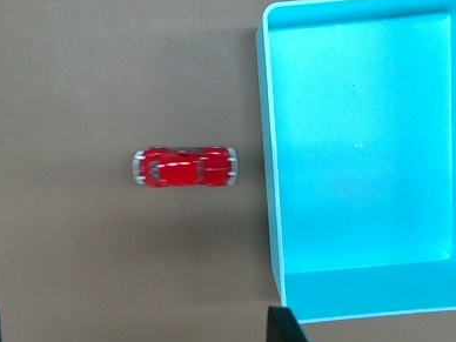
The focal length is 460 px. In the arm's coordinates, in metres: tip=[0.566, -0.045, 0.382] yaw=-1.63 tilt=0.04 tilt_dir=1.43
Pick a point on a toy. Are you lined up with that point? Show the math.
Toy: at (160, 167)
Where the gripper would land: (166, 170)
Error right in the picture ≈ -0.007 m
Error up in the picture ≈ 0.003 m
Picture right, in the arm's axes = (cos(yaw), sin(yaw)) = (cos(-1.63), sin(-1.63)) = (-0.059, -0.998)
Picture up, in the arm's axes = (-sin(yaw), cos(yaw)) = (0.998, -0.059)
Move = error right * picture right + error up * picture up = -0.007 * (-0.059, -0.998) + 0.003 * (0.998, -0.059) = (0.003, 0.007) m
New position = tip + move = (0.566, -0.045) + (0.003, 0.007) = (0.569, -0.038) m
Length of the move = sqrt(0.003^2 + 0.007^2) = 0.008 m
Lined up (within 0.02 m)? 0.008 < 0.02, so yes
